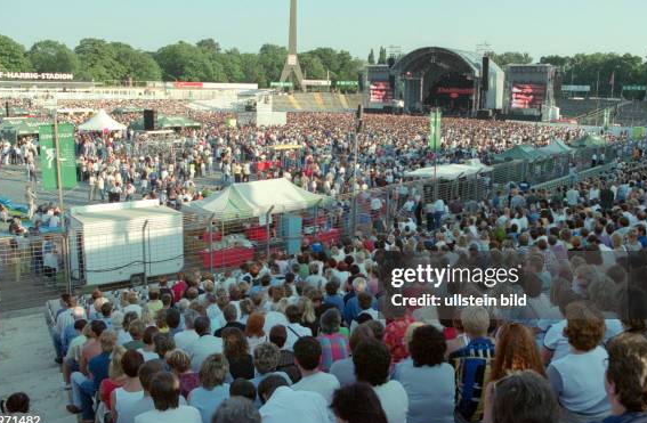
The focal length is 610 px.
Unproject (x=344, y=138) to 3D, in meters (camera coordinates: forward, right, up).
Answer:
(33.44, 1.13, 4.02)

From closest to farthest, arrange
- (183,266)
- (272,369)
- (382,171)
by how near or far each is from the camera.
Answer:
(272,369)
(183,266)
(382,171)

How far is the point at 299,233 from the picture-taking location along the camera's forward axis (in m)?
13.1

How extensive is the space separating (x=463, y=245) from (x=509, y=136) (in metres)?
26.6

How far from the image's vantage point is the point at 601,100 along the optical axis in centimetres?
7241

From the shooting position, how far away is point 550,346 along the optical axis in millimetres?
3884

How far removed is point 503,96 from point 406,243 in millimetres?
48067

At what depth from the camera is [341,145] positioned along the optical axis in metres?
30.3

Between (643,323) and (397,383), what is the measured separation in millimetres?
1778

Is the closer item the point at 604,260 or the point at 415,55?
the point at 604,260

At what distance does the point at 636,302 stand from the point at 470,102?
2272 inches

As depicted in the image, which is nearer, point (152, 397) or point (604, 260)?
point (152, 397)

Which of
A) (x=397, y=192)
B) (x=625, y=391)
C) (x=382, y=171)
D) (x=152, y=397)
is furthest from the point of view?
(x=382, y=171)

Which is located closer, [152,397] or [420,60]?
[152,397]

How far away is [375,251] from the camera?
9578 mm

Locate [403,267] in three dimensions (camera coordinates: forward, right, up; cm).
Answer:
(796, 104, -73)

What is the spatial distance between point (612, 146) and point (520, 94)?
26991mm

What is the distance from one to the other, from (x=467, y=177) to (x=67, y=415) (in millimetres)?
14168

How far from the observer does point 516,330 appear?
120 inches

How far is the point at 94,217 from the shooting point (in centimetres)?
1074

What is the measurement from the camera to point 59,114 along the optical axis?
4677cm

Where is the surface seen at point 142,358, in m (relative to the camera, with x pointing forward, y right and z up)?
(3.97, -1.19, -0.96)

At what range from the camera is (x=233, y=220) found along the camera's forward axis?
500 inches
